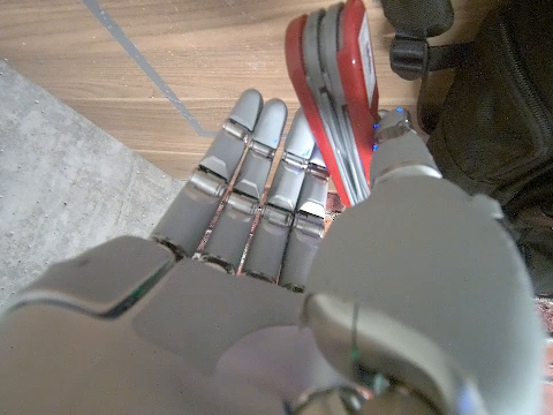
<question>What's the depth to the surface at x=453, y=174? Tell me briefly.</question>
<answer>248 mm or so.</answer>
<question>Find how much deeper the surface at x=196, y=158 is than the surface at x=106, y=93 in this image. Tell me briefly.</question>
<answer>Something like 170 mm.</answer>
<question>What distance is the surface at x=403, y=50 from the camera at? Tell me briefly.</question>
<answer>Maybe 217 mm.</answer>
<question>100 mm — is the surface at x=475, y=127 closer than that to the camera?</question>
<answer>no</answer>
